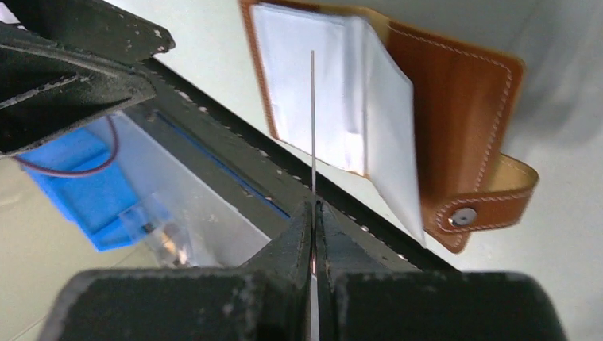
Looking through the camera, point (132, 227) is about 71.6 cm away.
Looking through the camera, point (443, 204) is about 11.8 cm away.
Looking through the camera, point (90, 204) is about 64.8 cm away.
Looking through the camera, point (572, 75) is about 11.6 cm away.
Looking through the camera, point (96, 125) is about 60.5 cm away.
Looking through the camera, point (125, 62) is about 22.4 cm away.
